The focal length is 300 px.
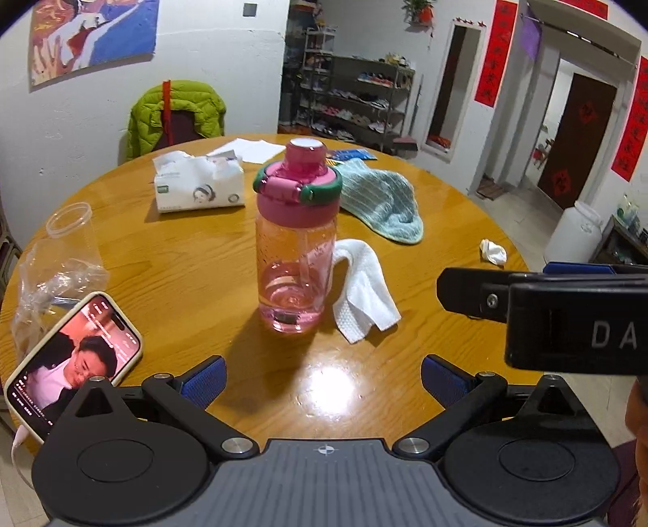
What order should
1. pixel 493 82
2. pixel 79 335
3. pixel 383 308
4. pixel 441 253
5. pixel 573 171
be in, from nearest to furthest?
1. pixel 79 335
2. pixel 383 308
3. pixel 441 253
4. pixel 493 82
5. pixel 573 171

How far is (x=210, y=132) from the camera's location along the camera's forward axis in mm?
1332

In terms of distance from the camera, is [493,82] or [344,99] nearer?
[493,82]

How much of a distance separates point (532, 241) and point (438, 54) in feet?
6.38

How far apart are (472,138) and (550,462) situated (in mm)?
2918

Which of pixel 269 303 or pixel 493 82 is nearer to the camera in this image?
pixel 269 303

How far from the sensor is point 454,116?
2.48m

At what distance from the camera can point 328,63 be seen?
2.89 m

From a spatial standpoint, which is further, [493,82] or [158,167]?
[493,82]

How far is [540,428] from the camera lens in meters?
0.06

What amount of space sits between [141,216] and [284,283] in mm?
362

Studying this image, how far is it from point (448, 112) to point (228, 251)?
3.01 m

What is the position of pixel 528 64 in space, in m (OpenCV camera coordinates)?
(2.138, -2.332, 2.025)

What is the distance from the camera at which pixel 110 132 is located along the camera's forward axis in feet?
3.65

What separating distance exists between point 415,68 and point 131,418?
3.22 m

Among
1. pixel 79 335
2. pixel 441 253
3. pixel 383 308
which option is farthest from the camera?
pixel 441 253

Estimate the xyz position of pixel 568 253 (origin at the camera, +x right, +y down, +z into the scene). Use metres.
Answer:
(1.749, -0.213, 1.674)

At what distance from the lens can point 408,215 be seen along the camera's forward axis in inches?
19.73

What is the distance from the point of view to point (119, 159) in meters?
1.25

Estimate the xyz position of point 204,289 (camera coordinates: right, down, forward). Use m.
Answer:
(-0.150, 0.008, 0.345)

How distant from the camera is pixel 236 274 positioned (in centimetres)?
37.2

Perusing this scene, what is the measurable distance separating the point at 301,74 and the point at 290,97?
35.3cm

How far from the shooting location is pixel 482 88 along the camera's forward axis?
6.455 feet
